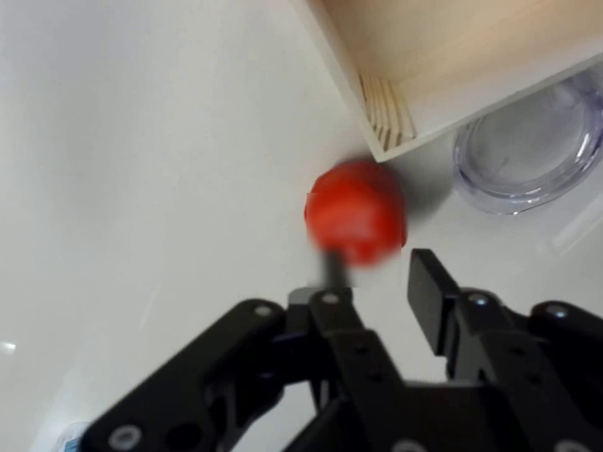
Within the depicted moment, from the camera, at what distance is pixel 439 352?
142 mm

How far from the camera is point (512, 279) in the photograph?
1.057 feet

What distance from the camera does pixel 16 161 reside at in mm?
273

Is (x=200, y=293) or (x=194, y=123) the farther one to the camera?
(x=200, y=293)

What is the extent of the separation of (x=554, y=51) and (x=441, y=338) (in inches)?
4.68

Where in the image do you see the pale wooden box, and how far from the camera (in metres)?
[376, 134], 0.179 metres

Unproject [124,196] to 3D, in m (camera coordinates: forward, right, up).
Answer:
(0.286, -0.111, 0.019)

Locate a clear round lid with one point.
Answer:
(530,144)

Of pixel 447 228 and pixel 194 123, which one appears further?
pixel 447 228

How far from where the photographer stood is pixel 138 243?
1.013 feet

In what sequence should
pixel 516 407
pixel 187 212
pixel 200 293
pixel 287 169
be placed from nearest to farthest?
pixel 516 407 < pixel 287 169 < pixel 187 212 < pixel 200 293

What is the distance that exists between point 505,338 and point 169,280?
0.266 metres

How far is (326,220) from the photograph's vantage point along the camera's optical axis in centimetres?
23.6

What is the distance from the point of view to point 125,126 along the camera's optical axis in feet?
0.841

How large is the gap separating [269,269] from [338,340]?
8.74 inches

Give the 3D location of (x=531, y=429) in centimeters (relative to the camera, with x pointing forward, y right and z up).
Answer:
(7.4, 3.7, -3.3)

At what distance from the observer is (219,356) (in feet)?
0.330

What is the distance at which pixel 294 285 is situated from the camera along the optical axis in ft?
1.083

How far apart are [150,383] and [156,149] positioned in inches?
7.68
